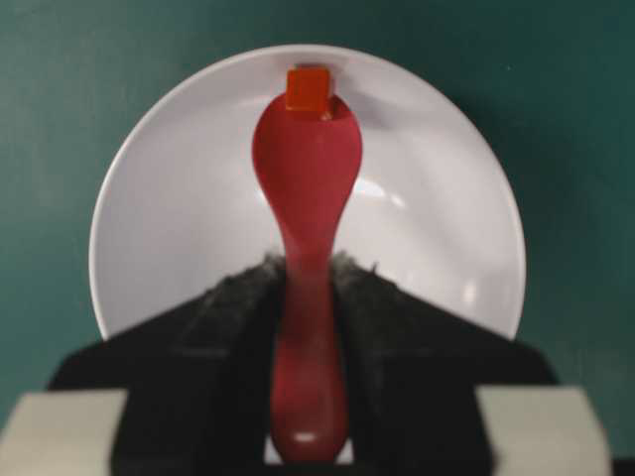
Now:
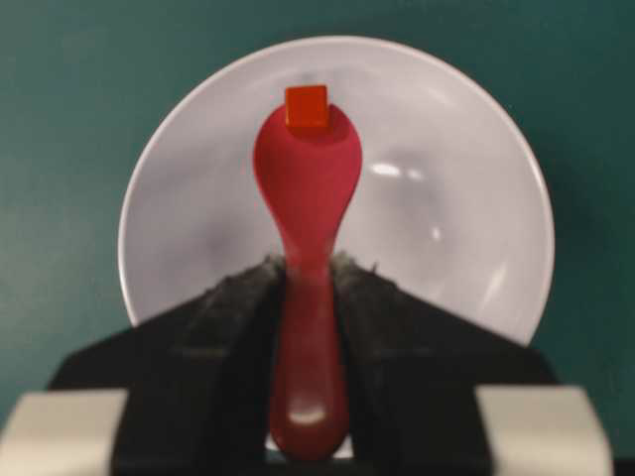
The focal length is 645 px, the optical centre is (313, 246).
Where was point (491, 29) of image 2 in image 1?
out of view
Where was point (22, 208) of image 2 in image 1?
out of view
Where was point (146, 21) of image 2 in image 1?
out of view
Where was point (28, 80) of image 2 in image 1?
out of view
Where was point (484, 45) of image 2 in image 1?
out of view
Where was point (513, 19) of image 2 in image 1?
out of view
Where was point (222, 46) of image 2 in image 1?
out of view
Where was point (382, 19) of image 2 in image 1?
out of view
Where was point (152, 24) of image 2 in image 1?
out of view
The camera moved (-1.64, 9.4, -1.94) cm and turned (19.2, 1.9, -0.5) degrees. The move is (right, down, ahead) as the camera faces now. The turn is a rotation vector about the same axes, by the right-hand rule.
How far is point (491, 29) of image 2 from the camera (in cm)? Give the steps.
Same point in image 1: out of view, so can't triangulate
Depth by eye ~ 32.4 cm
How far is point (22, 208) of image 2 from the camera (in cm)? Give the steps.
Same point in image 1: out of view, so can't triangulate
Depth by eye ~ 31.7 cm
